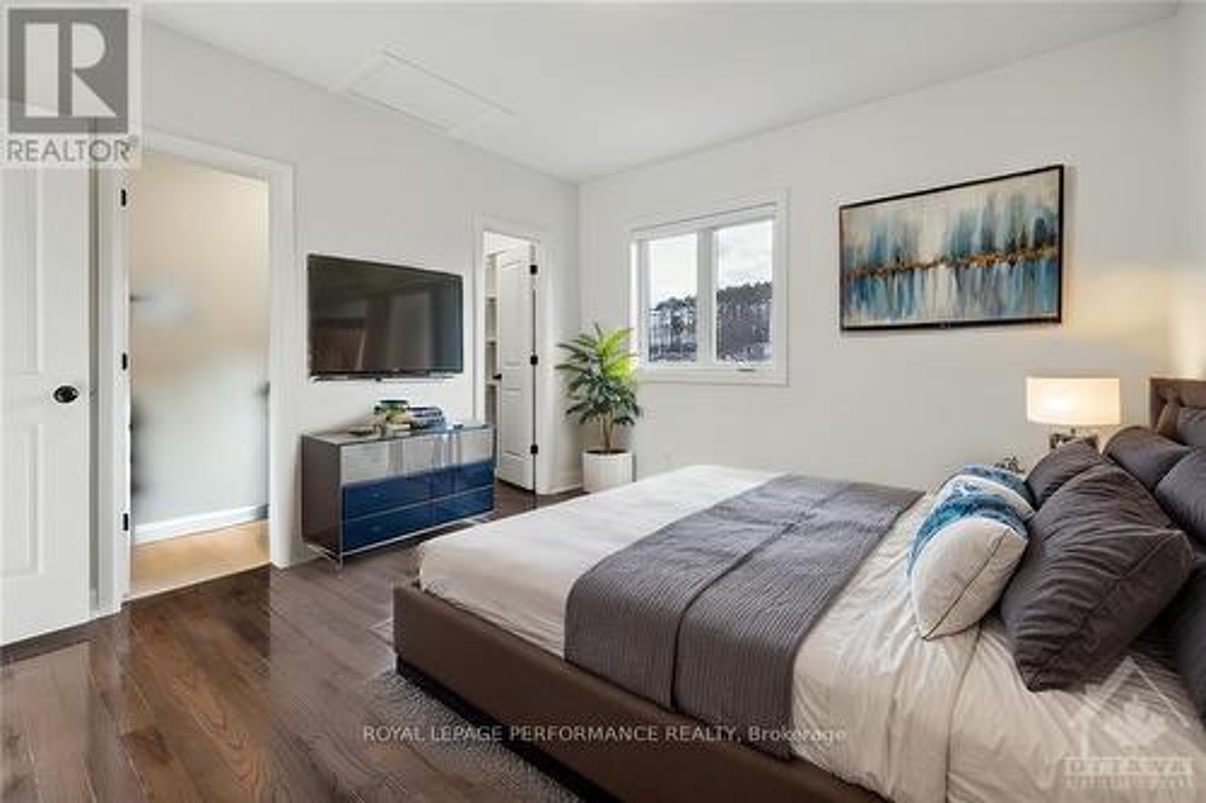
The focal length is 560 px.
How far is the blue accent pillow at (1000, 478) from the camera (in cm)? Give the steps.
Edges: (963, 466), (1033, 497)
Actual size ≈ 26.2 cm
Size in the image = √((1033 - 963)² + (497 - 466)²) = 77 px
Depth = focal length × actual size / size in the image = 560 × 26.2 / 77 = 190.5 cm
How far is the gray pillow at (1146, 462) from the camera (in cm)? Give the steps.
Edges: (1118, 429), (1170, 470)
Actual size ≈ 19.8 cm
Size in the image = √((1170 - 1118)² + (470 - 429)²) = 66 px
Depth = focal length × actual size / size in the image = 560 × 19.8 / 66 = 168.0 cm
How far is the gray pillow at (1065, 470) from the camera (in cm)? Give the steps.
Edges: (1029, 490), (1096, 445)
Actual size ≈ 25.4 cm
Size in the image = √((1096 - 1029)² + (490 - 445)²) = 81 px
Depth = focal length × actual size / size in the image = 560 × 25.4 / 81 = 175.6 cm
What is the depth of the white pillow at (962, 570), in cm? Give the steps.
Edges: (910, 587), (1028, 542)
Actual size ≈ 28.1 cm
Size in the image = √((1028 - 910)² + (587 - 542)²) = 126 px
Depth = focal length × actual size / size in the image = 560 × 28.1 / 126 = 124.9 cm
